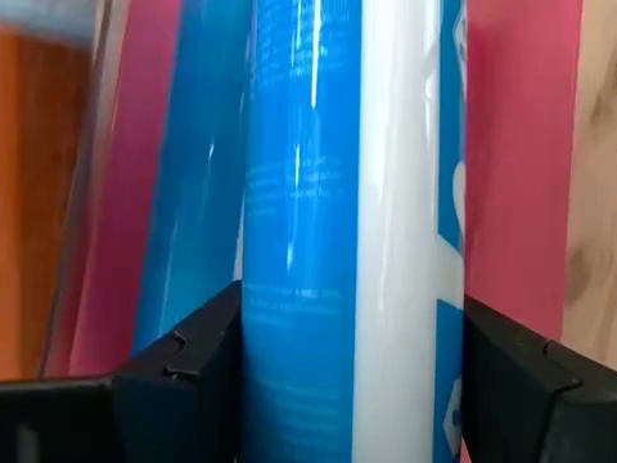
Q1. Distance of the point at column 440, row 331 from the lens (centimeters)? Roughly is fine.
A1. about 7 cm

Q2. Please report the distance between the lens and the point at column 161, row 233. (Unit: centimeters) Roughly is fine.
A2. about 18 cm

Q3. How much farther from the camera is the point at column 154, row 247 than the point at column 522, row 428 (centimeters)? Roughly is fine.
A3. about 11 cm

